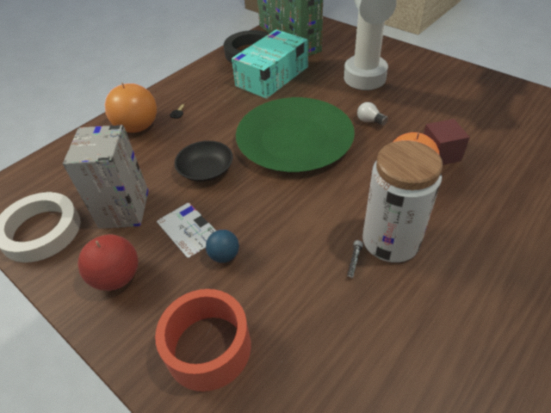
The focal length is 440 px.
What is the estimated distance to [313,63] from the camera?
2.933ft

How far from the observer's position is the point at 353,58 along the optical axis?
2.731 ft

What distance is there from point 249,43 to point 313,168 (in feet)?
1.45

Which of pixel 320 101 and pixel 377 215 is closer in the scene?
pixel 377 215

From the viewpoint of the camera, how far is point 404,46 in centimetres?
92.3

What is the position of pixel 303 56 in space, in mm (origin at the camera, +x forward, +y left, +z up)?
(854, -55, 295)

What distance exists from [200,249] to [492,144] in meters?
0.49

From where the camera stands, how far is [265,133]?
0.74m

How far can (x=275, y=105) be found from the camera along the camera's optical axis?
0.77 m

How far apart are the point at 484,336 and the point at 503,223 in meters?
0.18

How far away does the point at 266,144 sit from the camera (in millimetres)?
720

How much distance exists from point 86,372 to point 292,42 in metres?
1.20

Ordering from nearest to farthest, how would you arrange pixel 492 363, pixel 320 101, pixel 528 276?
pixel 492 363, pixel 528 276, pixel 320 101

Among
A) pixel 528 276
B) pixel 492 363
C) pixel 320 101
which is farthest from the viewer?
pixel 320 101

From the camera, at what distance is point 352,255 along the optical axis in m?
0.56

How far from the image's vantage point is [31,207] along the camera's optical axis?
2.086 ft

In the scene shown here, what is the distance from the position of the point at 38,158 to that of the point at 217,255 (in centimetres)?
40.0

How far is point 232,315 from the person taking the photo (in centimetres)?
48.9

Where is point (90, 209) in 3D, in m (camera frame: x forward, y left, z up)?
(0.590, 0.248, -0.004)

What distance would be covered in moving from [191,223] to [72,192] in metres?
0.20

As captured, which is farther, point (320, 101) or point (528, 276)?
point (320, 101)

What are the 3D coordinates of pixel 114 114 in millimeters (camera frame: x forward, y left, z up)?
(716, 261, 149)
